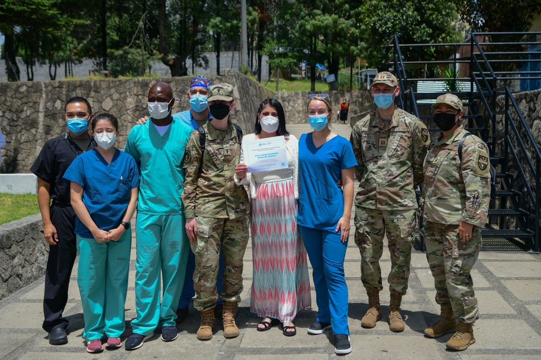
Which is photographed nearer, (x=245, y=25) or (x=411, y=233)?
(x=411, y=233)

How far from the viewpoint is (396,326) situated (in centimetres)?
392

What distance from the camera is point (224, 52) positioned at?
1072 inches

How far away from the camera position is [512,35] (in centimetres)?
1258

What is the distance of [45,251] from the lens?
5723 mm

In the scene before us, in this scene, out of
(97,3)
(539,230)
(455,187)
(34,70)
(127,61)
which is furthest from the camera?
(34,70)

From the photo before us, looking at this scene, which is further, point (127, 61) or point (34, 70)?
point (34, 70)

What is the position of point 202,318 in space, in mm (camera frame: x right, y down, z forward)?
(-547, 1105, 3984)

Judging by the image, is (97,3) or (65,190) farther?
(97,3)

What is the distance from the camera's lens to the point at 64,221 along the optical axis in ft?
13.0

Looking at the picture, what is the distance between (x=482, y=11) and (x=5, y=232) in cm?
1250

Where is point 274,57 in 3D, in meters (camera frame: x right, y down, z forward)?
(0.25, -7.69, 31.16)

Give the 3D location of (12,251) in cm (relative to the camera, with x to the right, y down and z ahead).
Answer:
(-261, 72, 504)

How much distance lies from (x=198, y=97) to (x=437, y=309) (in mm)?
2832

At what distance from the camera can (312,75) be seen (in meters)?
31.2

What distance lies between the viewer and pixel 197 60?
28906 millimetres

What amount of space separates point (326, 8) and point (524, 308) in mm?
26794

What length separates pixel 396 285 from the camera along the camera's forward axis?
3939mm

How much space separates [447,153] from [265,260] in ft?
5.29

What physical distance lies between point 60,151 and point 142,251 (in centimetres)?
105

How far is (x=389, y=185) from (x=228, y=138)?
4.29 feet

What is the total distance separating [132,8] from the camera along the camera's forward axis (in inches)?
987

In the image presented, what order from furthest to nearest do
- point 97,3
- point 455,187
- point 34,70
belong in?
1. point 34,70
2. point 97,3
3. point 455,187
